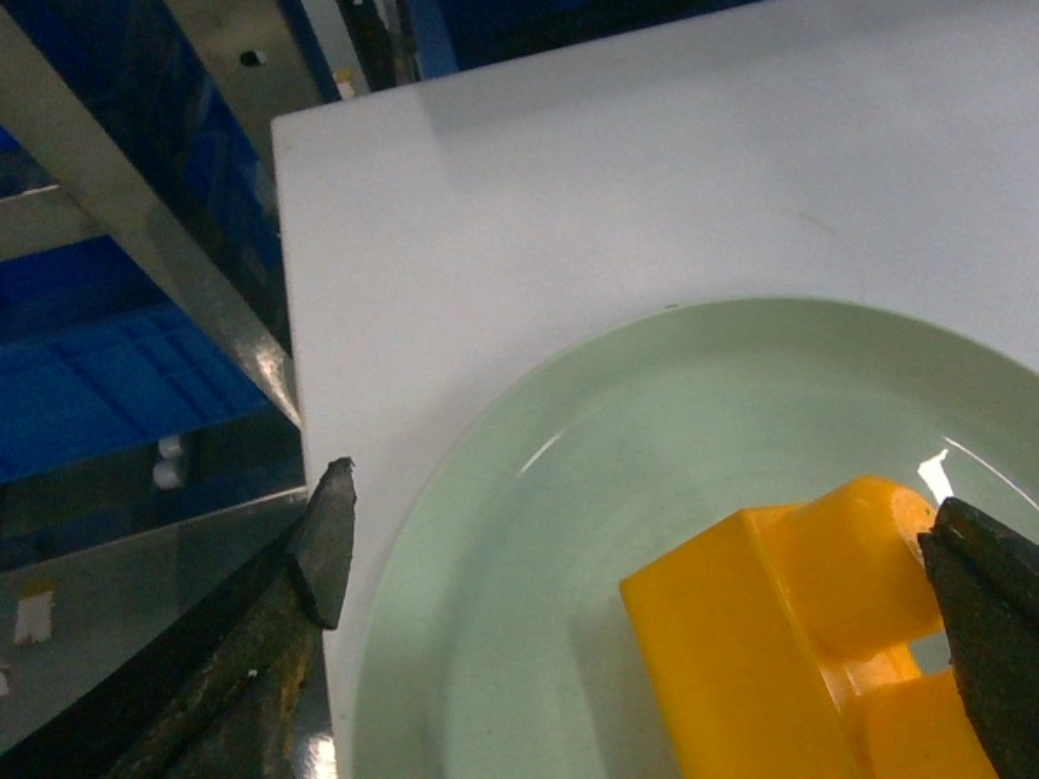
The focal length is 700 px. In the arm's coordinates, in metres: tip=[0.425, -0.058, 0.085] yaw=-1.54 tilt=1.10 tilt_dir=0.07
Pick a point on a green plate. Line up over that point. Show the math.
Green plate: pixel (519, 639)
Spot straight below the gripper: (635, 615)
Offset right in the picture ≈ -0.027 m
Offset up in the picture ≈ 0.000 m
Picture right, in the arm's axes = (cos(yaw), sin(yaw)) = (cos(-1.54), sin(-1.54)) = (0.031, -1.000)
Picture up, in the arm's axes = (-sin(yaw), cos(yaw)) = (1.000, 0.031)
Move = offset right × picture right + offset up × picture up = -0.027 × (0.031, -1.000) + 0.000 × (1.000, 0.031) = (-0.001, 0.027) m
Goal = tip + move = (0.425, -0.058) + (-0.001, 0.027) = (0.424, -0.031) m
Distance to move = √((-0.001)² + 0.027²) = 0.027 m
Lined up to begin with (within 0.02 m)? 0.027 ≥ 0.02, so no
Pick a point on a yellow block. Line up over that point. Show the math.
Yellow block: pixel (800, 651)
Spot straight below the gripper: (635, 615)
Offset right in the picture ≈ 0.026 m
Offset up in the picture ≈ -0.013 m
Picture right, in the arm's axes = (cos(yaw), sin(yaw)) = (cos(-1.54), sin(-1.54)) = (0.031, -1.000)
Picture up, in the arm's axes = (-sin(yaw), cos(yaw)) = (1.000, 0.031)
Move = offset right × picture right + offset up × picture up = 0.026 × (0.031, -1.000) + (-0.013) × (1.000, 0.031) = (-0.012, -0.026) m
Goal = tip + move = (0.425, -0.058) + (-0.012, -0.026) = (0.413, -0.084) m
Distance to move = √((-0.012)² + (-0.026)²) = 0.029 m
Lined up to begin with (within 0.02 m)? 0.029 ≥ 0.02, so no
